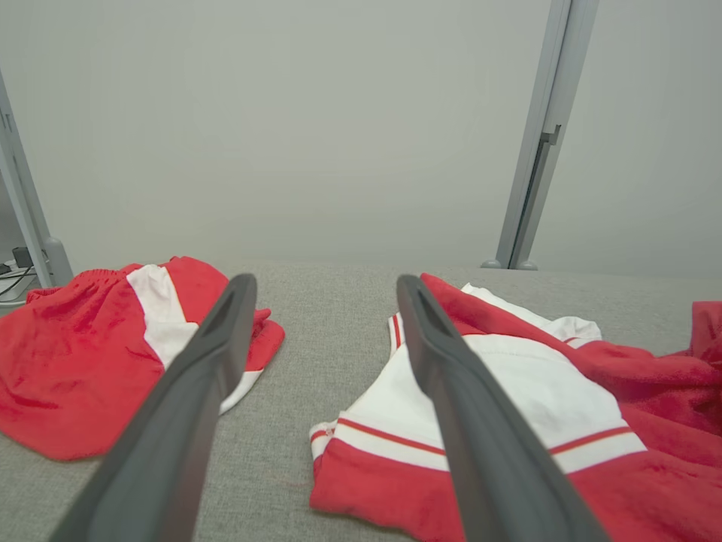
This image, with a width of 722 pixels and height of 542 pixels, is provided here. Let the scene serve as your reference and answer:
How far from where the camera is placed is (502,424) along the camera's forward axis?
0.207 ft

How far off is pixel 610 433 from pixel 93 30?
2.778 feet

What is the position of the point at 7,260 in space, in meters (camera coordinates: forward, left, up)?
(1.111, 1.176, 0.035)

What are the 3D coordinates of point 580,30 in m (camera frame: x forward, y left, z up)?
(0.559, -0.337, 0.369)

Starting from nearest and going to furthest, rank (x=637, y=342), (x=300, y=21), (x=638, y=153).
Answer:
(x=637, y=342) < (x=300, y=21) < (x=638, y=153)

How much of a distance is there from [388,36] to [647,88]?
42.4 centimetres

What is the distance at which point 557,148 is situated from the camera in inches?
25.31

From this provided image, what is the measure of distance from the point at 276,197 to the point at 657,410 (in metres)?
0.621

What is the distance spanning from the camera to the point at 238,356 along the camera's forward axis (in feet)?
0.273

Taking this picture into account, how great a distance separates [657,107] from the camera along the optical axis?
1.985ft

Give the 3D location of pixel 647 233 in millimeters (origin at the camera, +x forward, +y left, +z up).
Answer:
(709, -540, 70)

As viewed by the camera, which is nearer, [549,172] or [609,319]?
[609,319]

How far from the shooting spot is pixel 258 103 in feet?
2.028

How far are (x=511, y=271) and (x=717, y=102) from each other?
1.680ft

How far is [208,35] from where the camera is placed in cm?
56.9

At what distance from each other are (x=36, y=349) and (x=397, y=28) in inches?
24.21

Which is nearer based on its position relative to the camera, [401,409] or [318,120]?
[401,409]

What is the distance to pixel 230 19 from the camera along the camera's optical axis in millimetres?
559

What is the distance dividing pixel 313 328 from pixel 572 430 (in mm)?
195

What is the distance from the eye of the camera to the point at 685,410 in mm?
232

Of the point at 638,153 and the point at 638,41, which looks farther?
the point at 638,153

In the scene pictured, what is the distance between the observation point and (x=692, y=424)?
0.228 meters

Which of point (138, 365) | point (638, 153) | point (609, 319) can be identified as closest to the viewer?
point (138, 365)
